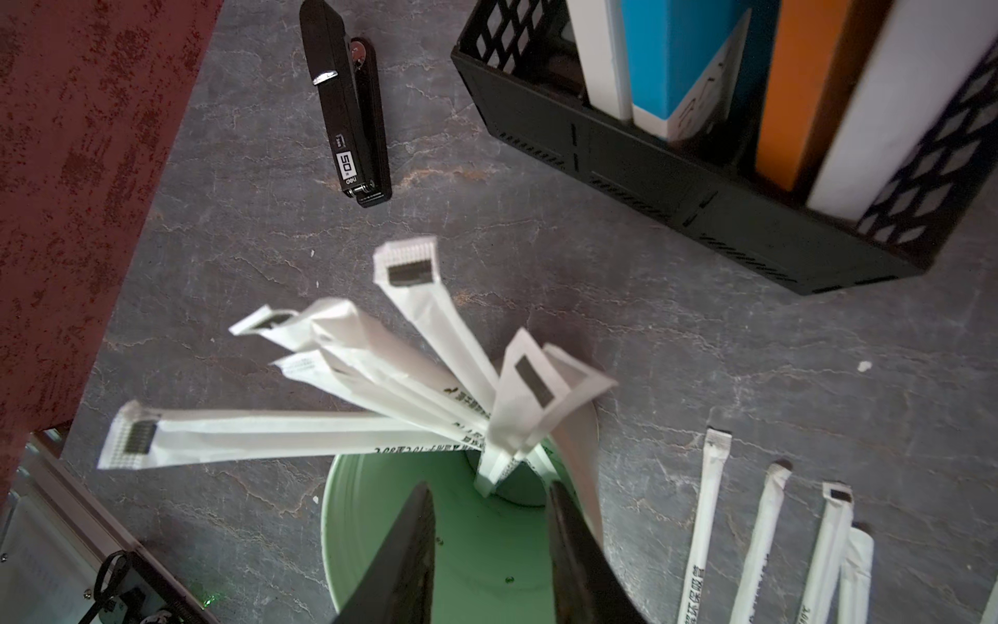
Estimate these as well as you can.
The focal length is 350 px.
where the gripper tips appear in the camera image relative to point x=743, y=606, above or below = above
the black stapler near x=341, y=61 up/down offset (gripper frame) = up by 126 mm
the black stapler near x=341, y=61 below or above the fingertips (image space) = above
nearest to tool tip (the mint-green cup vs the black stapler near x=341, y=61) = mint-green cup
